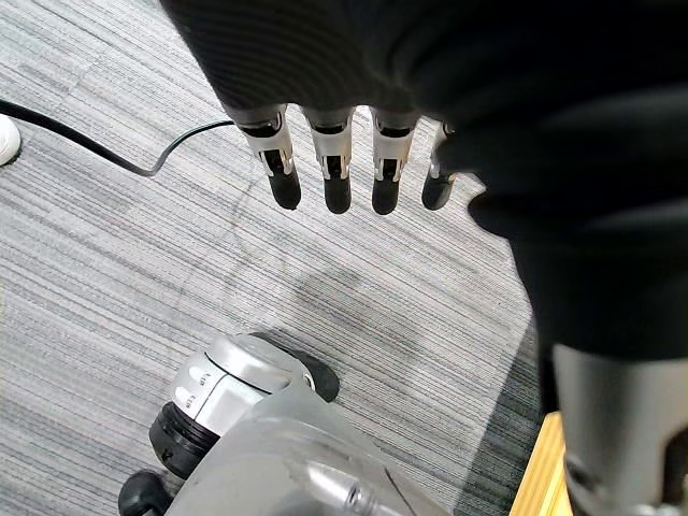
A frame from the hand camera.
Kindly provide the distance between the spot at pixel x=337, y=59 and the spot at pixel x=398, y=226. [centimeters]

56.4

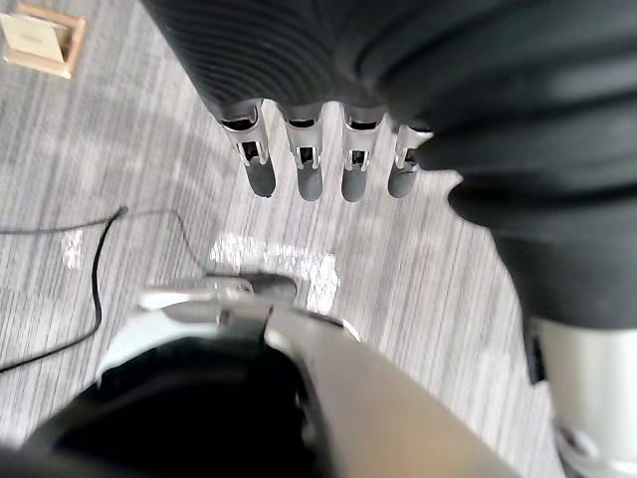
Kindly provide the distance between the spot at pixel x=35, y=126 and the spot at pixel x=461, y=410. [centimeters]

99.9

